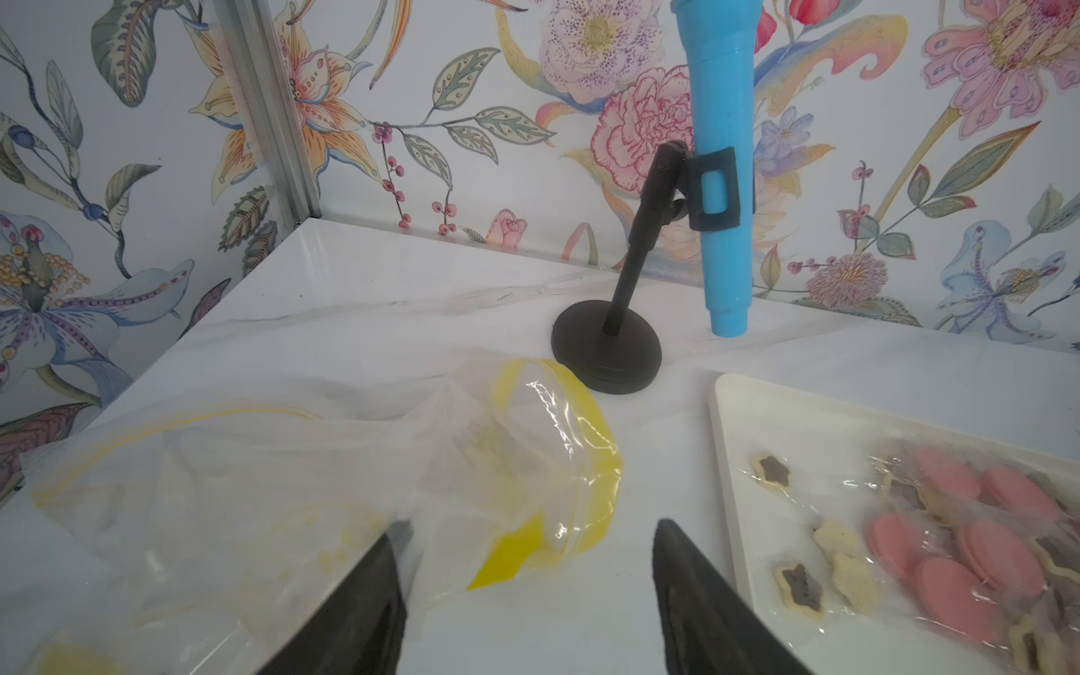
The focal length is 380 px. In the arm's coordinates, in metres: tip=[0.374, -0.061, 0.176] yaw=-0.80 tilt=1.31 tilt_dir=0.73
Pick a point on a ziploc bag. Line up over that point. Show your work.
Ziploc bag: pixel (230, 500)
Going straight down, the gripper lands at: (495, 665)
Error right in the image ≈ -0.174 m
Error up in the image ≈ 0.075 m
Image right, in the arm's axes = (cos(yaw), sin(yaw)) = (cos(-0.80), sin(-0.80)) = (0.697, -0.717)
Image up, in the arm's axes = (-sin(yaw), cos(yaw)) = (0.717, 0.697)
Move = error right × image right + error up × image up = -0.174 × (0.697, -0.717) + 0.075 × (0.717, 0.697) = (-0.068, 0.177) m
New position = tip + move = (0.374, -0.061) + (-0.068, 0.177) = (0.306, 0.116) m
Distance to move = √((-0.068)² + 0.177²) = 0.190 m
Already lined up (within 0.02 m)? 0.190 ≥ 0.02, so no
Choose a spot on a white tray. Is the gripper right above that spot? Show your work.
White tray: pixel (811, 430)
Going straight down, the gripper lands at: (495, 665)
Error right in the image ≈ 0.271 m
Error up in the image ≈ 0.156 m
Image right, in the arm's axes = (cos(yaw), sin(yaw)) = (cos(-0.80), sin(-0.80)) = (0.697, -0.717)
Image up, in the arm's axes = (-sin(yaw), cos(yaw)) = (0.717, 0.697)
Move = error right × image right + error up × image up = 0.271 × (0.697, -0.717) + 0.156 × (0.717, 0.697) = (0.301, -0.086) m
New position = tip + move = (0.374, -0.061) + (0.301, -0.086) = (0.675, -0.147) m
Distance to move = √(0.301² + (-0.086)²) = 0.313 m
Lined up (within 0.02 m)? 0.313 ≥ 0.02, so no
